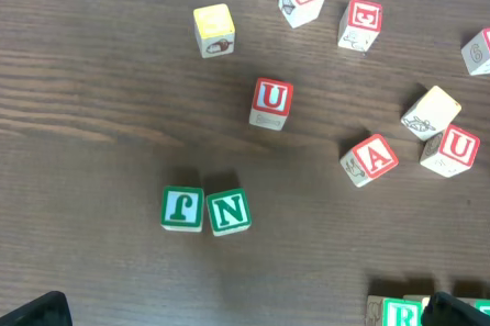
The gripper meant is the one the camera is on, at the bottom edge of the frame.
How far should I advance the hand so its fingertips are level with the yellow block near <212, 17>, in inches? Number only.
10.5
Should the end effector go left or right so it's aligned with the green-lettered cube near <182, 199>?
left
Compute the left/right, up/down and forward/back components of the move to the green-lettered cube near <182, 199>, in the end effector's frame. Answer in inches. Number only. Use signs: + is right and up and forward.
[-1.7, -2.1, +6.5]
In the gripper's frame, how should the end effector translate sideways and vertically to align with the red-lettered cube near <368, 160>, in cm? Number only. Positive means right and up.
[+10.1, -3.5]
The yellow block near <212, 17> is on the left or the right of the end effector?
left
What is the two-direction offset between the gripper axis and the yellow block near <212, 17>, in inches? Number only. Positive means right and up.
[-1.0, +2.7]
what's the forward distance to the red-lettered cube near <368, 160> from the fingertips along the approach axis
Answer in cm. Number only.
19.5
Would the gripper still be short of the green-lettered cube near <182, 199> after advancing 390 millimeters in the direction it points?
No.
